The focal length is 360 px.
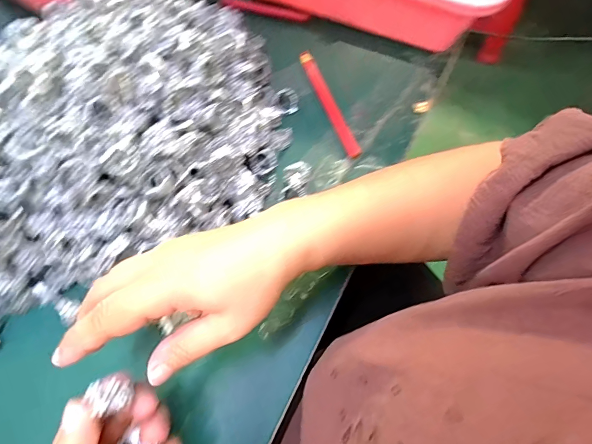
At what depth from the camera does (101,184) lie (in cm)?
28.2

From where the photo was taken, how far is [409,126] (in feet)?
1.223

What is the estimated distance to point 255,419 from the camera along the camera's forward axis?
0.278 meters

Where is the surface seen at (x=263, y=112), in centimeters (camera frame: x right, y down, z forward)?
(-3.1, -10.5, 34.7)

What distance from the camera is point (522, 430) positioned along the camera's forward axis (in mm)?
141

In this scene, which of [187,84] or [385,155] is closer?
[187,84]

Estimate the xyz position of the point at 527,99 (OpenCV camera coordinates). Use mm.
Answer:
(906, -480, 1414)

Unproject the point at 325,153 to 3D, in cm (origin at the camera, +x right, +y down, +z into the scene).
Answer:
(2.9, -6.8, 35.7)

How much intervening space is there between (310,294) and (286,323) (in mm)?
31

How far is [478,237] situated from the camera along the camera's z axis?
244 millimetres

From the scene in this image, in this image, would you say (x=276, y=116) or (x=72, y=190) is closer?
(x=72, y=190)

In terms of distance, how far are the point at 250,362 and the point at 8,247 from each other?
204 mm

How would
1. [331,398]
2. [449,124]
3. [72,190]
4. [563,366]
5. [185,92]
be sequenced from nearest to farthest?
[563,366]
[331,398]
[72,190]
[185,92]
[449,124]

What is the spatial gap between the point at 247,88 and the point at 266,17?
14.8cm

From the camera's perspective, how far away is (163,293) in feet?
0.604

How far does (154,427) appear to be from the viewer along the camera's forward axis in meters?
0.211

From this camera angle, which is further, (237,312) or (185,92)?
(185,92)

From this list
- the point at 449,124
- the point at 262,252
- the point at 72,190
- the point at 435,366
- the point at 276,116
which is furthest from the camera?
the point at 449,124

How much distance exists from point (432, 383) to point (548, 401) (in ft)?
0.157

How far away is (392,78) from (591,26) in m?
1.058

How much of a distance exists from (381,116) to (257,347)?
0.255 m

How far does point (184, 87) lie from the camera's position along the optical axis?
308mm

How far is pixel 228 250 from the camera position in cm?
20.1
